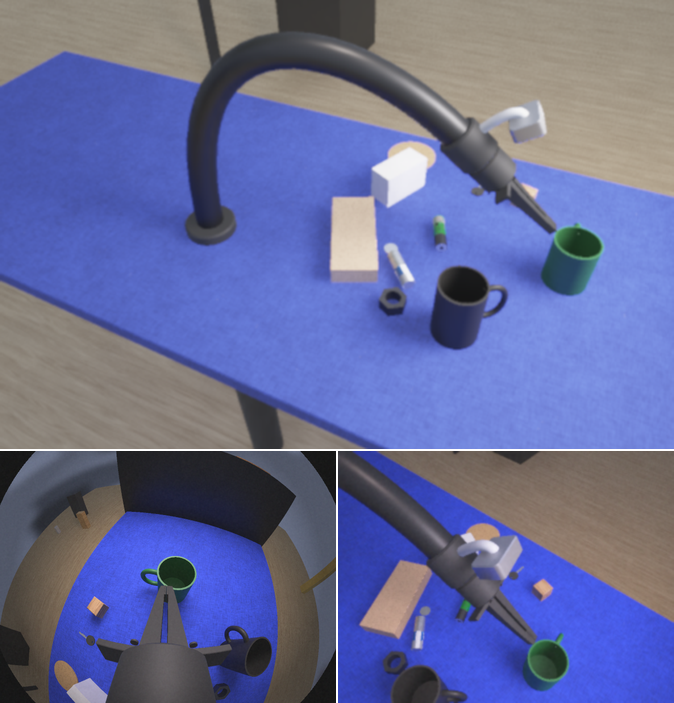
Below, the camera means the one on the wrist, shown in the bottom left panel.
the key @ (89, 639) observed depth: 19.1 centimetres.
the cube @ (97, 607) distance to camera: 20.5 centimetres.
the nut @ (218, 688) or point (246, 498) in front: The nut @ (218, 688).
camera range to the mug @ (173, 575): 27.7 centimetres.
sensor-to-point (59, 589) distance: 110.2 centimetres.
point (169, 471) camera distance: 26.8 centimetres.
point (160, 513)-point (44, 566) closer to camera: Point (160, 513).
